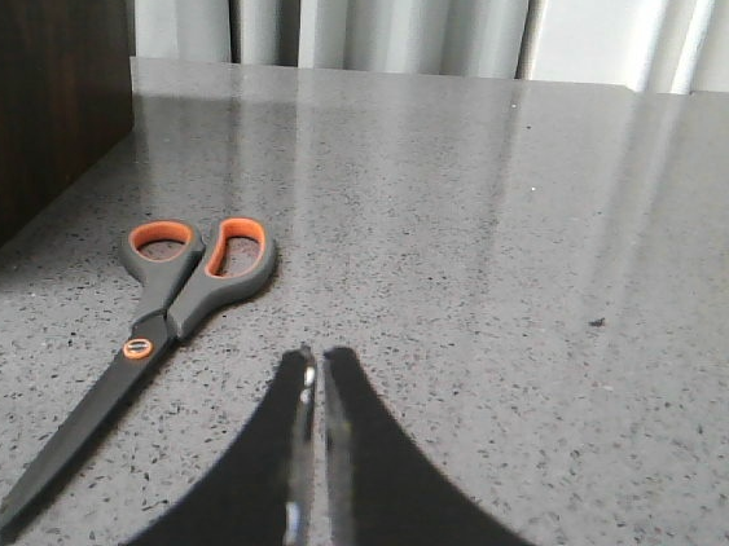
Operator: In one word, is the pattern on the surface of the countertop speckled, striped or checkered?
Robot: Speckled
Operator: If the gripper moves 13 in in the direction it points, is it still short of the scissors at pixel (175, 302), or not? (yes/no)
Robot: no
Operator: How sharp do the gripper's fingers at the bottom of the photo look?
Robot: Blurry and out of focus
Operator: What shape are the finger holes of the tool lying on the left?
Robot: They are rounded, oval loops.
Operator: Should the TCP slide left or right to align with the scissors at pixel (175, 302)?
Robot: In the photo, the scissors at pixel (175, 302) is found to the left of the gripper.
